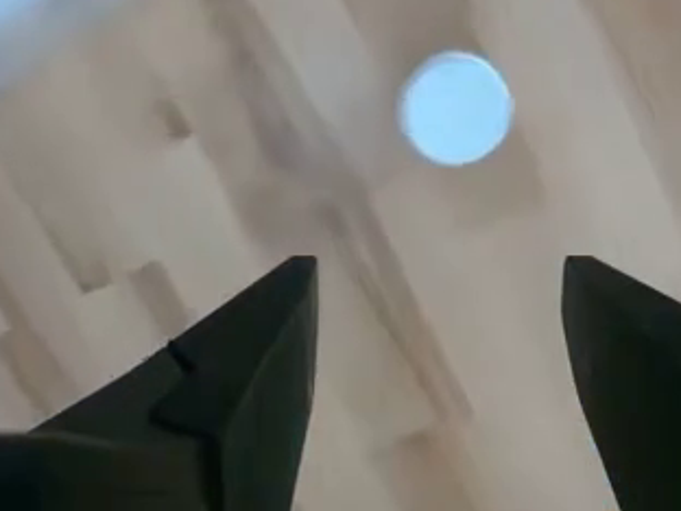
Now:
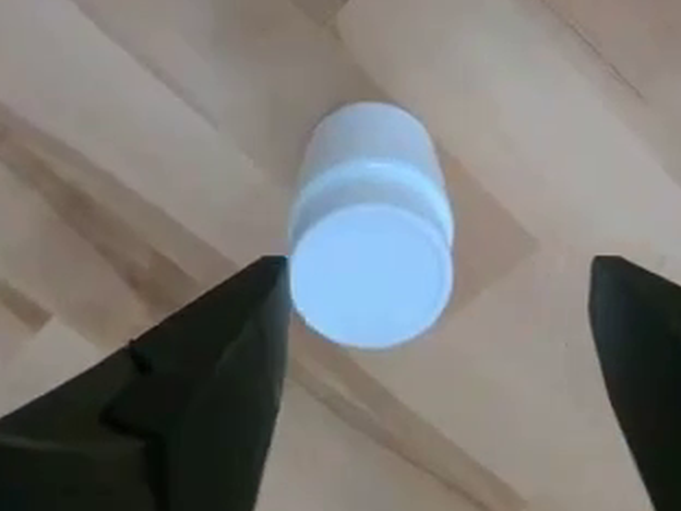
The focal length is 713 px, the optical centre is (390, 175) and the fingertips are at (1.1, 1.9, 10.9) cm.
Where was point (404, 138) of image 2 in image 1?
[483, 77]
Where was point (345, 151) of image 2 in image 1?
[442, 74]
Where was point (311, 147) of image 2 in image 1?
[424, 66]
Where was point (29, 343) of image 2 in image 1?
[168, 152]
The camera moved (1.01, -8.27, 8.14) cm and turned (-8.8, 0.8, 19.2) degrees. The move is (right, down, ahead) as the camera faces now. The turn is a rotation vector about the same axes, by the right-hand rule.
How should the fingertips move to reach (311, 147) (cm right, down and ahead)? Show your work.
Match in image 1: (424, 66)
Lens distortion: small
Without the rotation = (424, 66) rotated by (8.8, -0.8, -19.2) degrees = (357, -51)
Shift in y = -51 - 147 = -198 px
Pixels from centre = -51 - 175 = -226 px
Depth = (focal length * move down - pixels from centre * move ahead) / shift = (713 * (-8.27) - (-226) * 8.14) / (-198) = (-5896.51 - (-1839.64)) / (-198) = -4056.87 / (-198) = 20.5 cm
Right of the camera = (x - centre x) * depth / focal length = (311 - 390) * 20.5 / 713 = -2.3 cm
Down from the camera = (y - centre y) * depth / focal length = (147 - 175) * 20.5 / 713 = -0.8 cm
From the fingertips = (right, down, depth) - fingertips = (-2.3, -0.8, 20.5) - (1.1, 1.9, 10.9) = (-3.4, -2.7, 9.6) cm
Would the fingertips close on that exact spot? no
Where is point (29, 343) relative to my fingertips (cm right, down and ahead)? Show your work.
Match in image 1: (168, 152)
Lens distortion: small
Without the rotation = (168, 152) rotated by (8.8, -0.8, -19.2) degrees = (142, 120)
Shift in y = 120 - 343 = -223 px
Pixels from centre = 120 - 175 = -55 px
Depth = (focal length * move down - pixels from centre * move ahead) / shift = (713 * (-8.27) - (-55) * 8.14) / (-223) = (-5896.51 - (-447.7)) / (-223) = -5448.81 / (-223) = 24.4 cm
Right of the camera: about -12.5 cm
Down from the camera: about 5.8 cm
From the fingertips = (right, down, depth) - fingertips = (-12.5, 5.8, 24.4) - (1.1, 1.9, 10.9) = (-13.6, 3.9, 13.5) cm
Would the fingertips close on that exact spot? no
